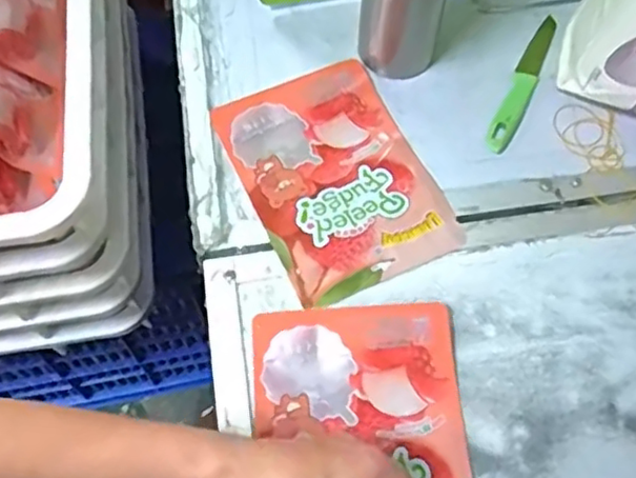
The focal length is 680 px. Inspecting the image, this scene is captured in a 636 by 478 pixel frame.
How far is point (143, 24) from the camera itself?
1063 mm

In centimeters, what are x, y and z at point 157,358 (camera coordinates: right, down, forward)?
(-24.9, 18.5, 105.3)

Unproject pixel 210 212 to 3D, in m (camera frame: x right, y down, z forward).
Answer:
(-0.094, -0.024, 0.599)

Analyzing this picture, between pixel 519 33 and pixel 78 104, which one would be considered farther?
pixel 519 33

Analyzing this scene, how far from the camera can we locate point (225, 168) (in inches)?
24.46

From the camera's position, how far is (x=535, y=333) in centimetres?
54.9

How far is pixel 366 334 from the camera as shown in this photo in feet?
1.771

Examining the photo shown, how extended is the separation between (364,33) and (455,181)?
17.3 centimetres

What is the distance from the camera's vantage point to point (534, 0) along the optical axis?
0.719 m

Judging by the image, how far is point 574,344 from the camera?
0.545m

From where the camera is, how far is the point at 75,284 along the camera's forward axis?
2.065 feet

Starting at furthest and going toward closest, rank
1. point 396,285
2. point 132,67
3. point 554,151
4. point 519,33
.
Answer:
point 132,67
point 519,33
point 554,151
point 396,285

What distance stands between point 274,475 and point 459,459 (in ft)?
0.554

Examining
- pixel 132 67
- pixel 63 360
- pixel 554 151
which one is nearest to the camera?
pixel 554 151

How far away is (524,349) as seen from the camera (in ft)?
1.781

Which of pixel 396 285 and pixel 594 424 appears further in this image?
pixel 396 285

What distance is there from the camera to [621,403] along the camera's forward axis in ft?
1.712

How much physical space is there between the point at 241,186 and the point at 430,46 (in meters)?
0.231

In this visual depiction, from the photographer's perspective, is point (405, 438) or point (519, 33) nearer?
point (405, 438)

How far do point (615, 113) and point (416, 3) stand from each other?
0.218m

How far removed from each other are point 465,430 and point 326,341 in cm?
12.5

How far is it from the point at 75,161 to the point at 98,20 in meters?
0.202

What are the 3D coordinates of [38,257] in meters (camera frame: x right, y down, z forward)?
(-0.234, 0.015, 0.569)
